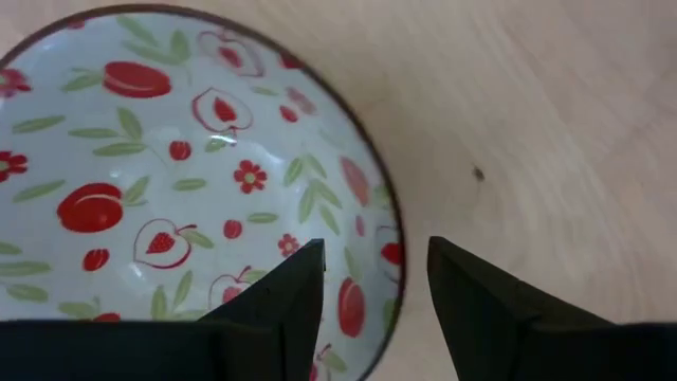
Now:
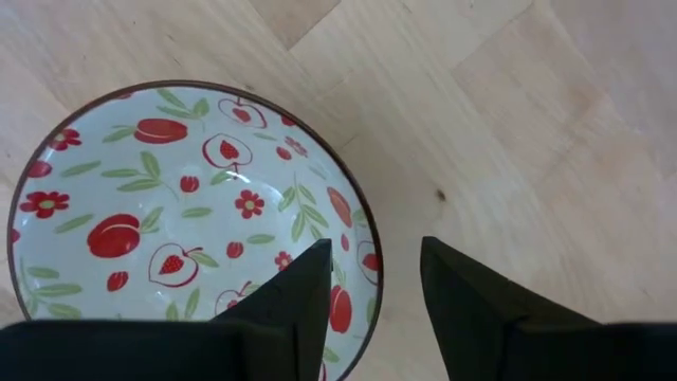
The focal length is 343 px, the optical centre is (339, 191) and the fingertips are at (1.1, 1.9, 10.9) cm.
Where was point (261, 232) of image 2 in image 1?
[263, 210]
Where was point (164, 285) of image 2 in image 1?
[152, 266]
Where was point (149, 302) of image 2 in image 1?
[134, 284]
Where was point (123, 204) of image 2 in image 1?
[100, 171]
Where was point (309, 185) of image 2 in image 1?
[319, 155]
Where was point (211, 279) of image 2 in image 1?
[205, 262]
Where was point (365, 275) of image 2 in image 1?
[383, 269]
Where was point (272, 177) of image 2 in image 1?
[276, 144]
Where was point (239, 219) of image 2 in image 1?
[238, 194]
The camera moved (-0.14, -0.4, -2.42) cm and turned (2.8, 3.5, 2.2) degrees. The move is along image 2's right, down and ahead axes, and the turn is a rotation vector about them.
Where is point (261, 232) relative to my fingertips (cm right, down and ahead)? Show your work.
In image 1: (263, 210)
Lens distortion: small
With the camera's turn undone = (263, 210) rotated by (-2.8, -3.5, -2.2) degrees = (241, 231)
Parallax in x = 241 - 261 = -20 px
Pixels from centre = 241 - 339 = -98 px
Depth = (focal length * move right - pixels from centre * move ahead) / parallax = (343 * (-0.14) - (-98) * (-2.42)) / (-20) = (-48.02 - 237.16) / (-20) = -285.18 / (-20) = 14.3 cm
Right of the camera = (x - centre x) * depth / focal length = (261 - 339) * 14.3 / 343 = -3.3 cm
Down from the camera = (y - centre y) * depth / focal length = (232 - 191) * 14.3 / 343 = 1.7 cm
From the fingertips = (right, down, depth) - fingertips = (-3.3, 1.7, 14.3) - (1.1, 1.9, 10.9) = (-4.4, -0.2, 3.4) cm
Would the fingertips close on that exact spot? no
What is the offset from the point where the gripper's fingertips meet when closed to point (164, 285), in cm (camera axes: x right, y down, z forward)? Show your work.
In image 1: (152, 266)
Lens distortion: small
With the camera's turn undone = (152, 266) rotated by (-2.8, -3.5, -2.2) degrees = (125, 295)
Parallax in x = 125 - 164 = -39 px
Pixels from centre = 125 - 339 = -214 px
Depth = (focal length * move right - pixels from centre * move ahead) / parallax = (343 * (-0.14) - (-214) * (-2.42)) / (-39) = (-48.02 - 517.88) / (-39) = -565.9 / (-39) = 14.5 cm
Right of the camera = (x - centre x) * depth / focal length = (164 - 339) * 14.5 / 343 = -7.4 cm
Down from the camera = (y - centre y) * depth / focal length = (285 - 191) * 14.5 / 343 = 4.0 cm
From the fingertips = (right, down, depth) - fingertips = (-7.4, 4.0, 14.5) - (1.1, 1.9, 10.9) = (-8.5, 2.1, 3.6) cm
Would the fingertips close on that exact spot? no
